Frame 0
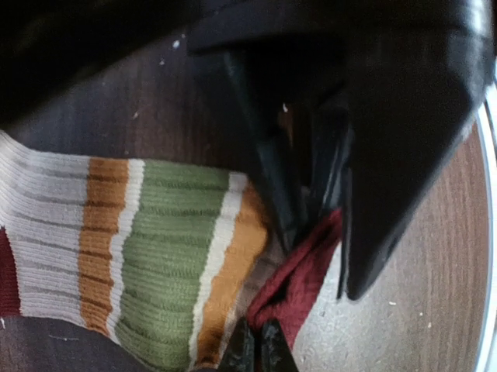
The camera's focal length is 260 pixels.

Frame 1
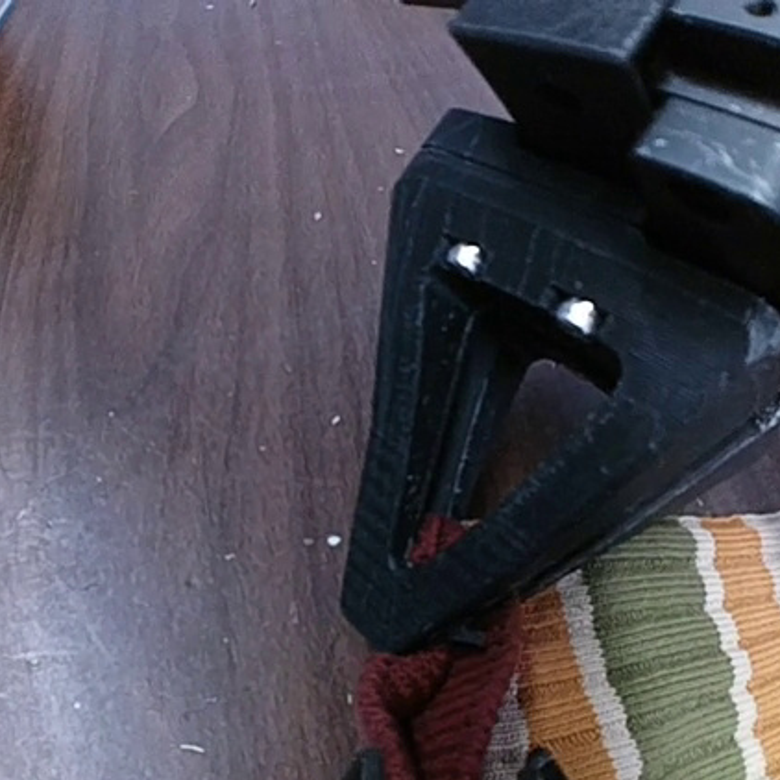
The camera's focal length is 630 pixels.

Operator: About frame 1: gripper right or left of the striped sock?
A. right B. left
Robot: B
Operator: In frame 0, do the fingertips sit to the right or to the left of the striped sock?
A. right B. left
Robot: A
